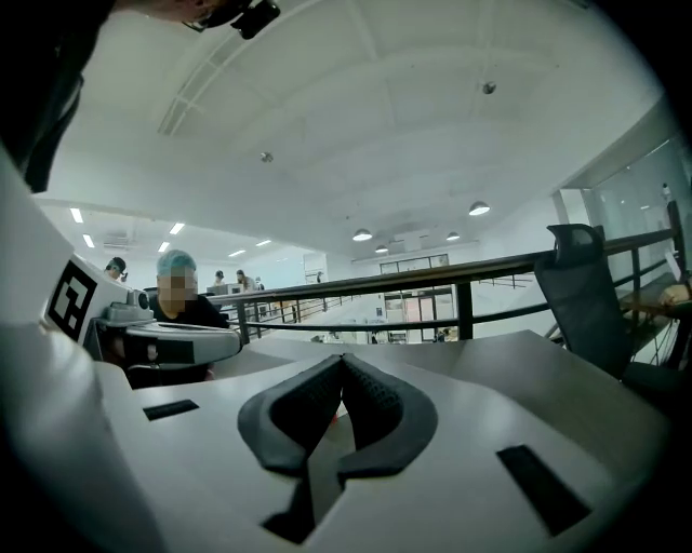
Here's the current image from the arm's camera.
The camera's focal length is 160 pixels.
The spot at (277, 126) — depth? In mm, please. 2060
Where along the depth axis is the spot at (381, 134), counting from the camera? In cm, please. 251.4
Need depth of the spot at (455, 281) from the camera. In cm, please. 58.4
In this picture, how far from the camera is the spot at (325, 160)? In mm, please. 3026
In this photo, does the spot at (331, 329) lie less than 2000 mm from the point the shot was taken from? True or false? true
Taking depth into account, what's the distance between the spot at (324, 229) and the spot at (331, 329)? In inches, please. 186.3
